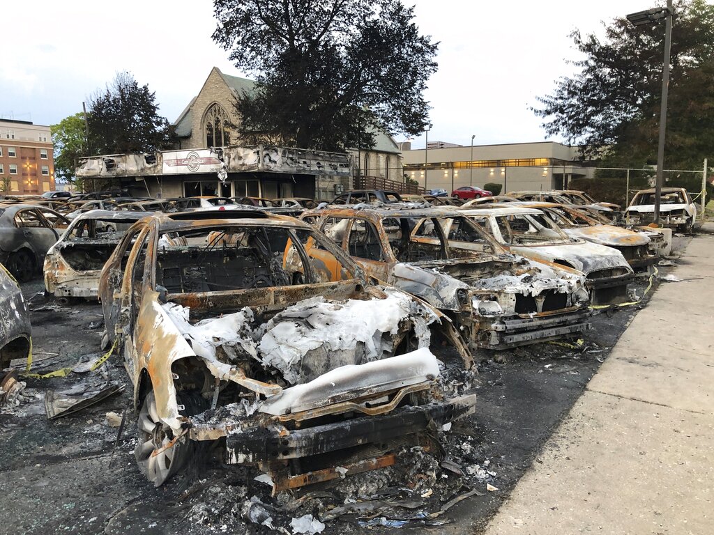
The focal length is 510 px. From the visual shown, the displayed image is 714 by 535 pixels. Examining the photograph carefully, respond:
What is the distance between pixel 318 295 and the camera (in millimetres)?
4215

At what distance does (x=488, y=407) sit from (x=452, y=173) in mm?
49619

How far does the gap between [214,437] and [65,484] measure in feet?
4.68

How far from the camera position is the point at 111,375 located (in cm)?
523

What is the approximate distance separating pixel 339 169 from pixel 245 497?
1146 inches

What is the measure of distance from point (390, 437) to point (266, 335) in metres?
1.12

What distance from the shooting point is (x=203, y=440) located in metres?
2.74

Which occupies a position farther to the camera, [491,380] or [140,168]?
[140,168]

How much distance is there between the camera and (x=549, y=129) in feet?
104

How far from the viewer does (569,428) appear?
14.0ft

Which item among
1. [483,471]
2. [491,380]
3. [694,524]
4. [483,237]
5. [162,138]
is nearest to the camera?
[694,524]

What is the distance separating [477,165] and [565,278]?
2240 inches

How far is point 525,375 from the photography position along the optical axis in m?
5.50

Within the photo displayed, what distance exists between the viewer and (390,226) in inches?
324

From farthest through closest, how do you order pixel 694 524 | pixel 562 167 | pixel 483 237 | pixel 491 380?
pixel 562 167
pixel 483 237
pixel 491 380
pixel 694 524

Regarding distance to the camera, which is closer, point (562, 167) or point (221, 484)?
point (221, 484)

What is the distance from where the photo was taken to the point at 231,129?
41719mm

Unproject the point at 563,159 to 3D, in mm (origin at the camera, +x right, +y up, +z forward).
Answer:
(24253, 12719, 59594)

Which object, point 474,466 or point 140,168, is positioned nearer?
point 474,466

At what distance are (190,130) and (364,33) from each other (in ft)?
64.0

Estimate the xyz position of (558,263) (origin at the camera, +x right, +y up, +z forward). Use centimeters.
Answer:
(290, 6, 730)

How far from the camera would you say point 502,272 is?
662 cm

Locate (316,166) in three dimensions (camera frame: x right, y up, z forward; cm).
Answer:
(-235, 594, 2973)
